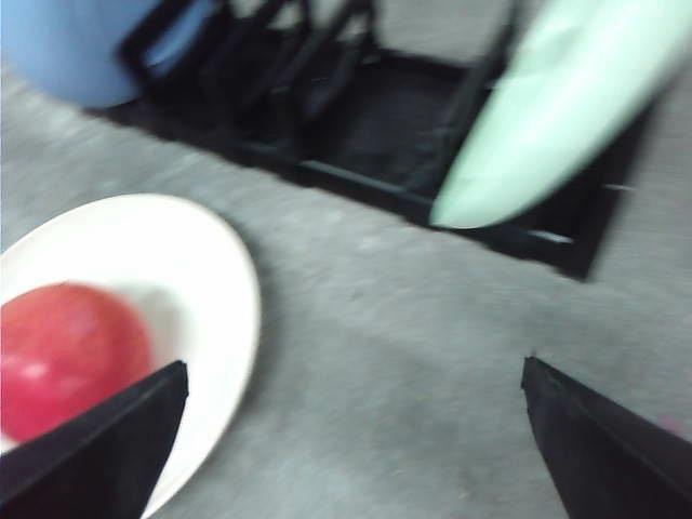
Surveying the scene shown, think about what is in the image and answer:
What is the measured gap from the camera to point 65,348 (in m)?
0.216

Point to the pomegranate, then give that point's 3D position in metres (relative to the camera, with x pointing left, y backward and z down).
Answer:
(65, 356), at (0.127, -0.215, 0.043)

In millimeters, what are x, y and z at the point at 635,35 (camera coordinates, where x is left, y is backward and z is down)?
(-73, -127, -58)

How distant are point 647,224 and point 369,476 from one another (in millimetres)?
195

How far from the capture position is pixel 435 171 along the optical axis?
264 millimetres

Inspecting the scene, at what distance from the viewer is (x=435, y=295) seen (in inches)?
10.58

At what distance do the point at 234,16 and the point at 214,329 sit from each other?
25.8cm

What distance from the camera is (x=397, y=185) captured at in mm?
284

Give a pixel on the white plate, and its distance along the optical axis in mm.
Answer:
(207, 281), 297 mm

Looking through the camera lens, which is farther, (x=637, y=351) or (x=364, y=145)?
(x=364, y=145)

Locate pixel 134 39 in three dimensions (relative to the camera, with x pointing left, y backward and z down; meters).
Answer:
(0.143, -0.319, -0.142)

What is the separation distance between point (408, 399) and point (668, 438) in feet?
0.548

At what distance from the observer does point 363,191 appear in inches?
11.72

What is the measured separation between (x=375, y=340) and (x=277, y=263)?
0.082 meters

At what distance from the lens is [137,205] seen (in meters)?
0.317

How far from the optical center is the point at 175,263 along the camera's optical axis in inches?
12.22

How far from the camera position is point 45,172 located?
38.7 cm

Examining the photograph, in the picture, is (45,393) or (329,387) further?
(329,387)

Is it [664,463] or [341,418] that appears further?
[341,418]
